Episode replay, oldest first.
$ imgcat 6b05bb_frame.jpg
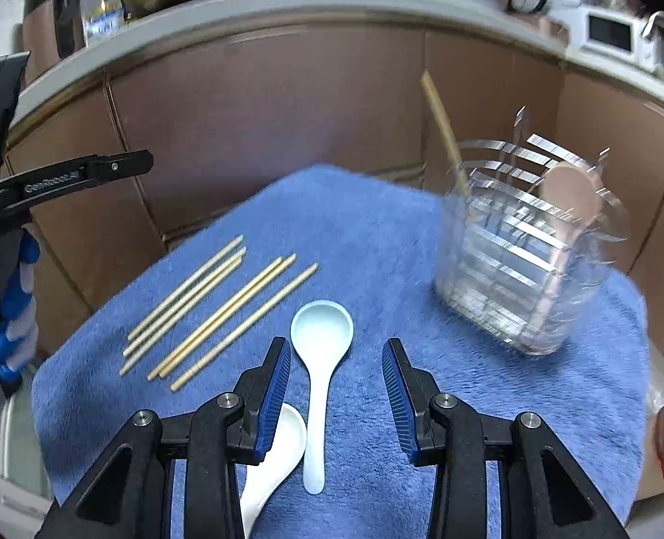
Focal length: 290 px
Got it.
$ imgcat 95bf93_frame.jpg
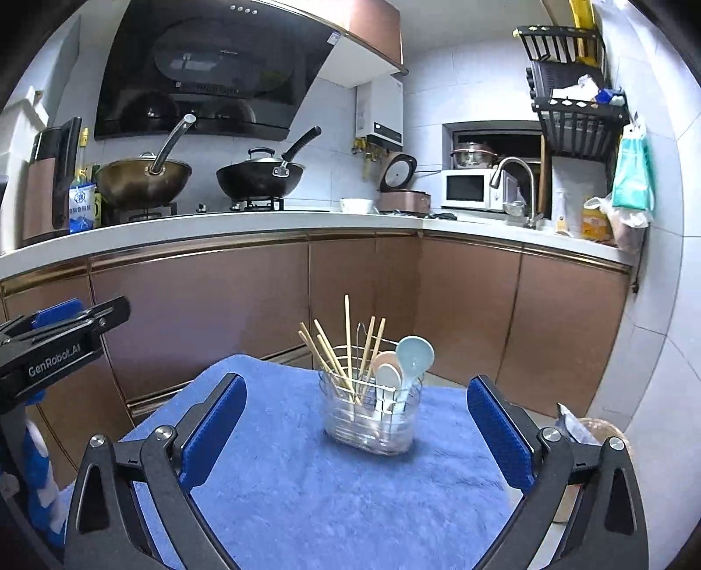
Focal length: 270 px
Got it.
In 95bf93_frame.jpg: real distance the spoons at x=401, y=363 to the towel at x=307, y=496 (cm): 21
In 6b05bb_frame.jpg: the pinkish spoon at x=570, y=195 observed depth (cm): 14
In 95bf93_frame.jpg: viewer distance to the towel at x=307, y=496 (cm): 27
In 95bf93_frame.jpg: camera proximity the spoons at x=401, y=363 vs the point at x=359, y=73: spoons at x=401, y=363
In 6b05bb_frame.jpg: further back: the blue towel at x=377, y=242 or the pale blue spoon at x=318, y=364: blue towel
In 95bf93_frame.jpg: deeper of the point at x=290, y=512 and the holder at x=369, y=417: holder at x=369, y=417
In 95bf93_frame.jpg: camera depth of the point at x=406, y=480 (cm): 30
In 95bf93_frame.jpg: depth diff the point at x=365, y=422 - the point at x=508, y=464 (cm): 27
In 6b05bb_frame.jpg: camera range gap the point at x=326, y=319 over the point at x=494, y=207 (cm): 7
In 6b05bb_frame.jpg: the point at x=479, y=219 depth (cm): 18
